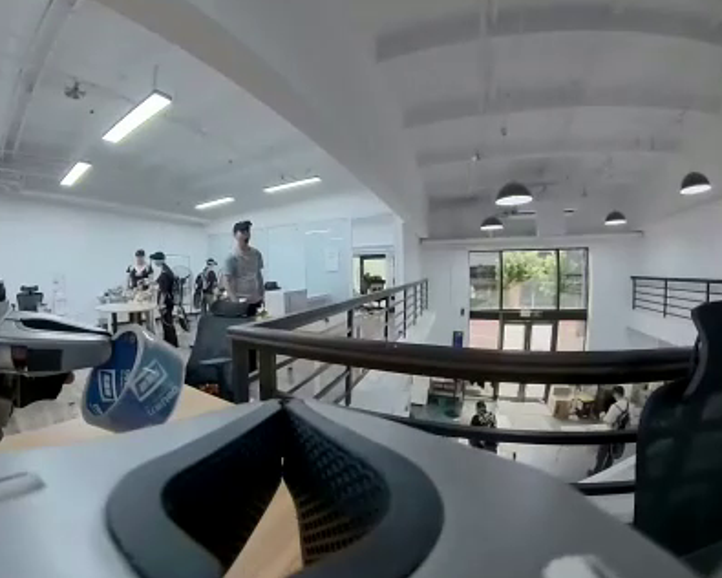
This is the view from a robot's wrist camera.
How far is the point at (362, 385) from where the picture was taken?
around 2.75 metres
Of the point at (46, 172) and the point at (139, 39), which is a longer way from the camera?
the point at (46, 172)
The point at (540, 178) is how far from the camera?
around 6.14 metres
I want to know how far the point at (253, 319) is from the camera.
around 2.01 metres
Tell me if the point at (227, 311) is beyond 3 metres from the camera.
no
